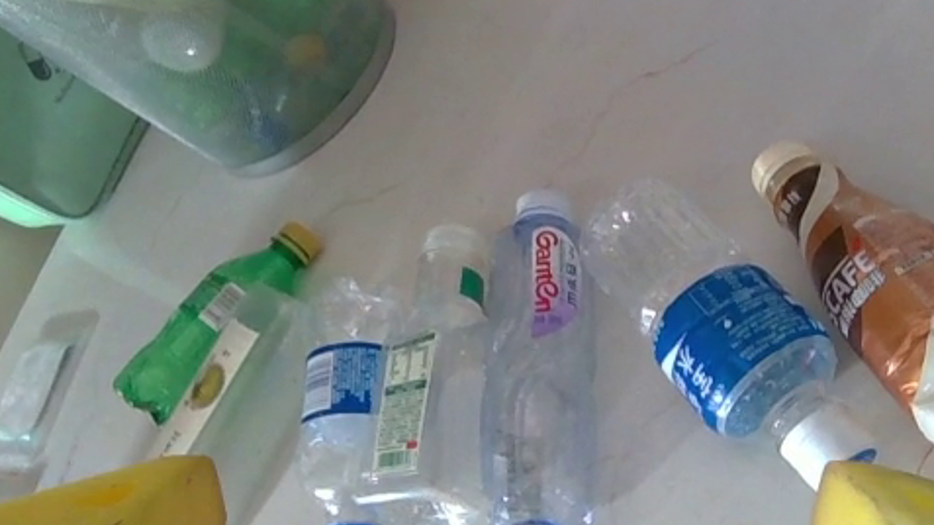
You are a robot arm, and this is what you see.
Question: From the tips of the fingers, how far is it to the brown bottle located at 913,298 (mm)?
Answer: approximately 240 mm

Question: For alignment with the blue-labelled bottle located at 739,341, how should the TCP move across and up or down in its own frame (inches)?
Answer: right: 3.5 in; down: 4.2 in

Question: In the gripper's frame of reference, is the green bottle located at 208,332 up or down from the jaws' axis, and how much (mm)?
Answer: down: 214 mm

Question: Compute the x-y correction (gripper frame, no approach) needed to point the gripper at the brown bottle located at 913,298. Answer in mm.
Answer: right: 147 mm; down: 80 mm

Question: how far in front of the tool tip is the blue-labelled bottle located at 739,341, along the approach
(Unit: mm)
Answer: approximately 183 mm

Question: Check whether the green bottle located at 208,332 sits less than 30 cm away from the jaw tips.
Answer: no

